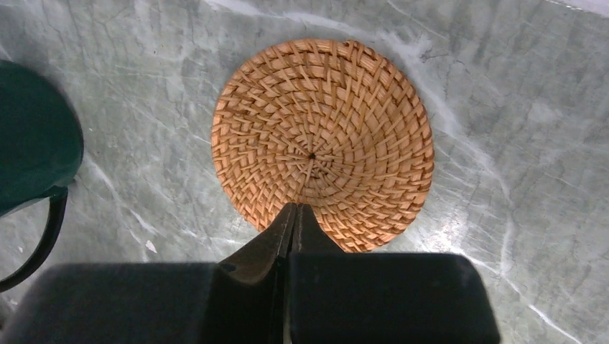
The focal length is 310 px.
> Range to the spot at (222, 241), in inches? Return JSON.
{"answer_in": 7.4}
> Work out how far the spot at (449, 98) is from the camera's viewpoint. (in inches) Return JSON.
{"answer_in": 5.0}
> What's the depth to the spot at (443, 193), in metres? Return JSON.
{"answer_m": 0.141}
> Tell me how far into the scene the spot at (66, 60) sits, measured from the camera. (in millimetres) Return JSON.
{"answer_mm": 169}
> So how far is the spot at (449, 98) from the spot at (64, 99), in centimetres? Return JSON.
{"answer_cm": 20.6}
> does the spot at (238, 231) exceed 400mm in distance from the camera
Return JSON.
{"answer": false}
